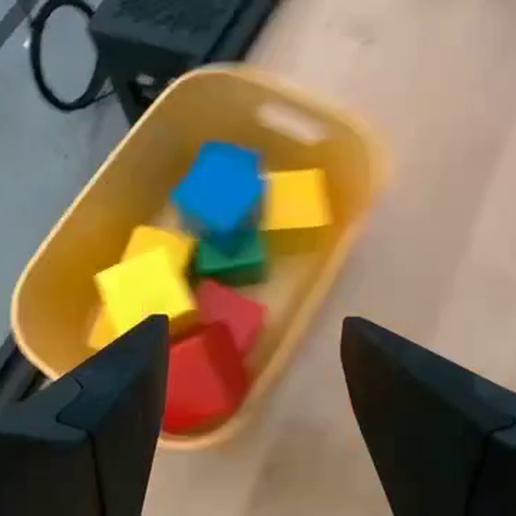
Q: With a gradient filter shading the upper part of the frame, which of the yellow cube at pixel (294, 208) or the red block at pixel (208, 379) receives heavier shading?
A: the yellow cube B: the red block
A: A
Q: When the wrist drifts right in the image from above the yellow cube at pixel (294, 208), is it going toward or away from the red block at pixel (208, 379)?
A: toward B: away from
A: B
Q: In a mirror-image copy of this picture, where would the yellow cube at pixel (294, 208) be relative to the red block at pixel (208, 379): left or right?
A: left B: right
A: A
